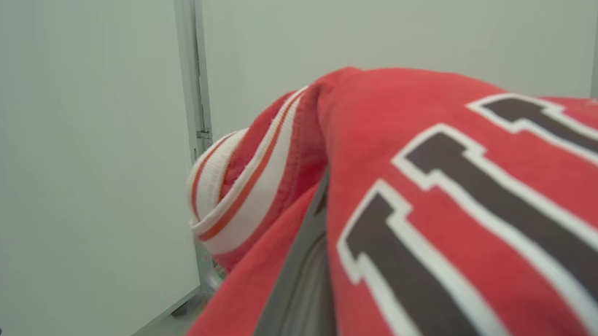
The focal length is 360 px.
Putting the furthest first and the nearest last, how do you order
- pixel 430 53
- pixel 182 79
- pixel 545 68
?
pixel 182 79, pixel 430 53, pixel 545 68

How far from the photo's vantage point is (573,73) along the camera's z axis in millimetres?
628

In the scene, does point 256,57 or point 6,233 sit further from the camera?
point 256,57

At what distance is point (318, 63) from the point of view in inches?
34.66

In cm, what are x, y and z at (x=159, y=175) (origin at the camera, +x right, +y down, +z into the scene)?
(-32.6, 1.5, 90.0)

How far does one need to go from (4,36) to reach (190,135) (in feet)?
1.411

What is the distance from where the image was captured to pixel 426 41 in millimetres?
748

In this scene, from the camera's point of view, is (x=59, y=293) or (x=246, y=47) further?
(x=246, y=47)

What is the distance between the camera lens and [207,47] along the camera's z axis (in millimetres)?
1023

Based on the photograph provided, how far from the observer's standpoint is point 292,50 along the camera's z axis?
905 millimetres

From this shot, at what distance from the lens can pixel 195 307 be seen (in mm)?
1068

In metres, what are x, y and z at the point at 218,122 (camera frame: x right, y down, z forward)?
(-0.230, -0.133, 1.068)

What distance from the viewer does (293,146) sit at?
12.5 cm

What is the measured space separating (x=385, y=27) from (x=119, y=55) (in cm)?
58.1

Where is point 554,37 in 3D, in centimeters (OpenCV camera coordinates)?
(51.3, -26.0, 62.9)

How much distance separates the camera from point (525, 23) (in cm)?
64.8

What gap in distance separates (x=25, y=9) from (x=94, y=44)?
0.123 m

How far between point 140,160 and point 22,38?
1.046 feet

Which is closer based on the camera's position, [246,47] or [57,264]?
[57,264]

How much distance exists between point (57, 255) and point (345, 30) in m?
0.747

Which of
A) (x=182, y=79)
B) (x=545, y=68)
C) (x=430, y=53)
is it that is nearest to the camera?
(x=545, y=68)

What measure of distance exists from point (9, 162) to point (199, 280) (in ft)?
1.835

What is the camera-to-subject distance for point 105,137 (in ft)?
2.548
